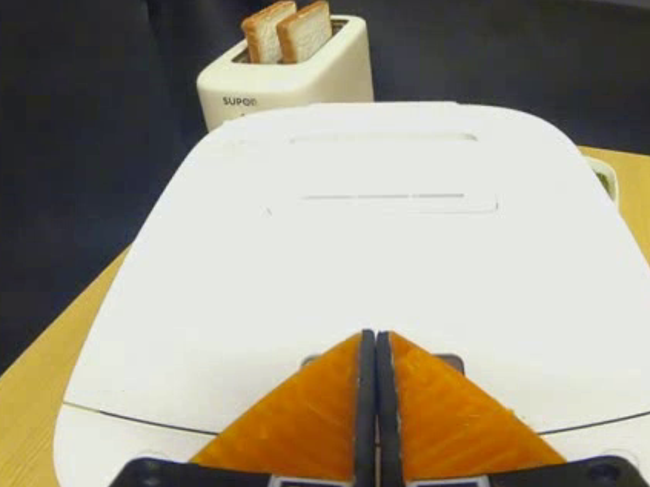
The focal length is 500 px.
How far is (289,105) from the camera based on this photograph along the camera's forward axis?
1.239 ft

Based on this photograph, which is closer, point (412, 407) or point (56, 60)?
point (412, 407)

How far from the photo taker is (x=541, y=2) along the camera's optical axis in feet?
1.668

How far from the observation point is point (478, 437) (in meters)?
0.101

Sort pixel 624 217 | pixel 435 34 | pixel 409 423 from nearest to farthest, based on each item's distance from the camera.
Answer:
pixel 409 423 → pixel 624 217 → pixel 435 34

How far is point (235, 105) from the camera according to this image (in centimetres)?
39.4

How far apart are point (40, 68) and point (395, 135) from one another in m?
0.606

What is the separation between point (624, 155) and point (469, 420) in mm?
570

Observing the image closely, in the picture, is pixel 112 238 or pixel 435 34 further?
pixel 112 238

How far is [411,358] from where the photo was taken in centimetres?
14.3

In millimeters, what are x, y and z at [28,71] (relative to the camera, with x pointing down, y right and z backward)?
(-248, -446, -580)

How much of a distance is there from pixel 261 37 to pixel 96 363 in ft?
1.180

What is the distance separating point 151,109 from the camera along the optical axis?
29.42 inches

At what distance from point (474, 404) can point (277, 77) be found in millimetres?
347

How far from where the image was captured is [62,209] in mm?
737

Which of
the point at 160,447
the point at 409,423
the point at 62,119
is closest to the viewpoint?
the point at 409,423

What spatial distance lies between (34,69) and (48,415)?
0.537 m

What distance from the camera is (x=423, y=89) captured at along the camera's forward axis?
0.647 meters

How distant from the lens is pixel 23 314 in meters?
0.779

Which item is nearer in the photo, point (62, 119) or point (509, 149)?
point (509, 149)

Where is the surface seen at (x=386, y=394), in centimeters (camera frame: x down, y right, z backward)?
(4.7, 1.5, -12.6)

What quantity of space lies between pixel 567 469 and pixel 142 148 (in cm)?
81.3

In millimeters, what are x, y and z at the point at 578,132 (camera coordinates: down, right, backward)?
(-170, 366, -622)
